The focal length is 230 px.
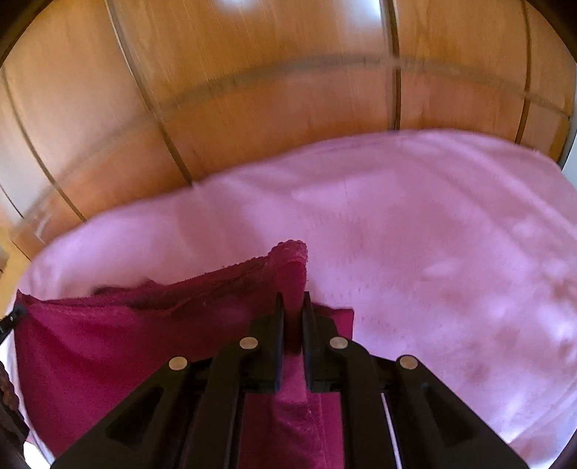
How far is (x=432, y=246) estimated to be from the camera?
7.15 inches

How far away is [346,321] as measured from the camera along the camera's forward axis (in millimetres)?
139

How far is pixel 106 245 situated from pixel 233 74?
335 millimetres

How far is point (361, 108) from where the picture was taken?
1.010ft

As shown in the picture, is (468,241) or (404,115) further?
(404,115)

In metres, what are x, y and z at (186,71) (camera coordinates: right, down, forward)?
(-0.147, -0.238, 0.242)

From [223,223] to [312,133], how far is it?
0.21m

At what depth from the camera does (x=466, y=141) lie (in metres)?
0.28

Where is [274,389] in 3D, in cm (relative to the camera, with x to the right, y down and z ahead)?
(-0.4, 5.0, 6.1)

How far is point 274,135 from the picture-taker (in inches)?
13.54

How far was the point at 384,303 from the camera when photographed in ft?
0.53

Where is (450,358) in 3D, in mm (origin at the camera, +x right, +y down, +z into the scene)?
(120, 91, 117)

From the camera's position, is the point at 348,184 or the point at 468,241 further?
the point at 348,184

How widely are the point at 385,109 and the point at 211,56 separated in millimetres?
279

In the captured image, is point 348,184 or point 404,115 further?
point 404,115

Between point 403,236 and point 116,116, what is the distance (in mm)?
463

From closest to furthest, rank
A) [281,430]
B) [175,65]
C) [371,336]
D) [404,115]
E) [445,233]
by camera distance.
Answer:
[281,430] → [371,336] → [445,233] → [175,65] → [404,115]

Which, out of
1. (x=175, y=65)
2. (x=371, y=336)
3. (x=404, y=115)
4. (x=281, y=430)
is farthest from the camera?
(x=404, y=115)

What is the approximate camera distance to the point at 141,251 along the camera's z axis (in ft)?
0.86

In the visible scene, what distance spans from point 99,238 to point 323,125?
44.1 cm

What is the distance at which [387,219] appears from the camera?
0.21 meters

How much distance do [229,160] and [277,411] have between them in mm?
370

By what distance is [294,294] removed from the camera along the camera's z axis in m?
0.10
